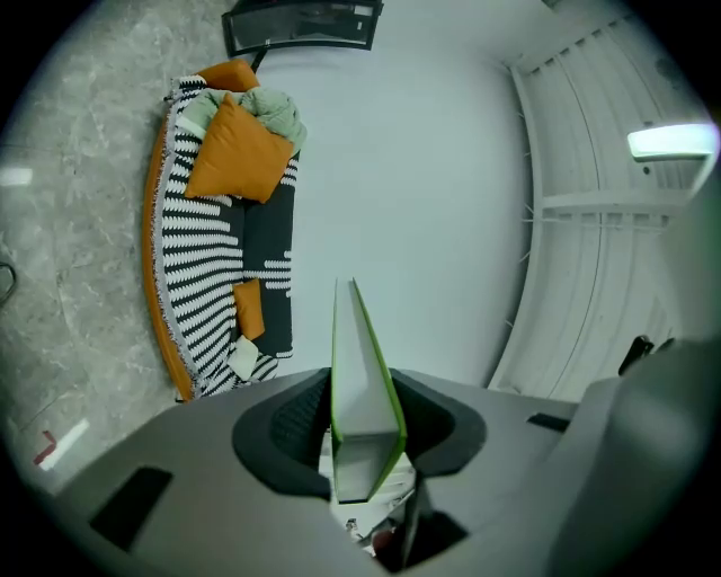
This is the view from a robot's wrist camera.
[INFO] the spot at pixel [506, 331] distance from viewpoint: 135.6 centimeters
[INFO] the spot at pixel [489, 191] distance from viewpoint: 100.2 centimeters
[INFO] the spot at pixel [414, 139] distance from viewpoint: 87.5 centimeters
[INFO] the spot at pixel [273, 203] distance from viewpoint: 82.1 centimeters
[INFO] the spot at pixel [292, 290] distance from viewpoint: 105.1 centimeters
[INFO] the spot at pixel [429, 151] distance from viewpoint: 90.4 centimeters
